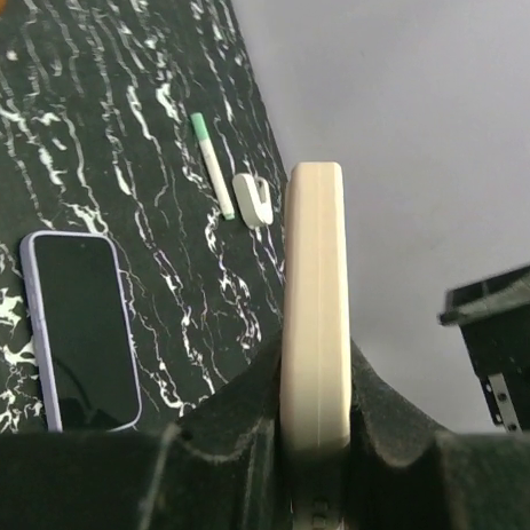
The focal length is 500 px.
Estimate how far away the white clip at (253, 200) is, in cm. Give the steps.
Actual size ≈ 6.5 cm
Opposite edges: (247, 174), (260, 226)
Size in the image = √((260 − 247)² + (226 − 174)²) = 54 px
Depth = focal length × actual size ÷ size in the image = 500 × 6.5 ÷ 54 = 60.2 cm
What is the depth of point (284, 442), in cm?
6.9
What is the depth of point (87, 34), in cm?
43.3
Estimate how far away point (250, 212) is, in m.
0.603
